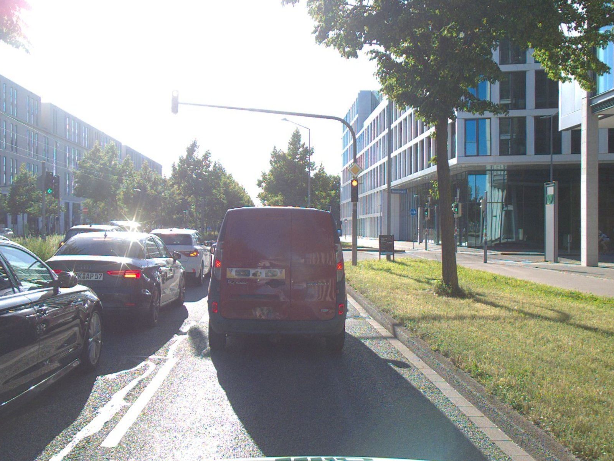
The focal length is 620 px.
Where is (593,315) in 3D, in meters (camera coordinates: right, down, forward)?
(4.91, 1.38, 10.76)

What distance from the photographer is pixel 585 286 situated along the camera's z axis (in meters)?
18.9

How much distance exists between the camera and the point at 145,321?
368 inches

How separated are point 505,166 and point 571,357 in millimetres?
46460

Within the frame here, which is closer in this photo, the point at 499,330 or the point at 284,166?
the point at 499,330

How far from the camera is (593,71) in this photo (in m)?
12.8

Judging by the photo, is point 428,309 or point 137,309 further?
point 428,309

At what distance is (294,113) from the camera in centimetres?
2351

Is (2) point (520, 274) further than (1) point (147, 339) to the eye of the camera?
Yes

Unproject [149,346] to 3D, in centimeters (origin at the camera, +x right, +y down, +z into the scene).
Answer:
(-206, 144, 804)

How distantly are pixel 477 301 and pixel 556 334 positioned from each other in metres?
3.96

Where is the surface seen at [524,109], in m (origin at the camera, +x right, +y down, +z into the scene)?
(17.04, -9.04, 49.00)

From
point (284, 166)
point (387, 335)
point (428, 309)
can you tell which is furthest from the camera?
point (284, 166)

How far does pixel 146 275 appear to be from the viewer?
29.7ft

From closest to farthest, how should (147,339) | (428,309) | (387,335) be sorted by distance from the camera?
(147,339)
(387,335)
(428,309)

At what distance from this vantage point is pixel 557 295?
15038 mm

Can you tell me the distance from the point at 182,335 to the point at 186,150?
61802 millimetres

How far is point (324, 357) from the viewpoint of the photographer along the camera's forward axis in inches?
298

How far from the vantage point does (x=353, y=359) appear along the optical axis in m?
7.42

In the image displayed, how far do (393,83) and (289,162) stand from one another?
169ft

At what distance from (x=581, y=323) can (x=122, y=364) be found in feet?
22.6

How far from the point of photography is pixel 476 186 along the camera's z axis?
178ft

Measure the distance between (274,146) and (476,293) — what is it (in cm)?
5667
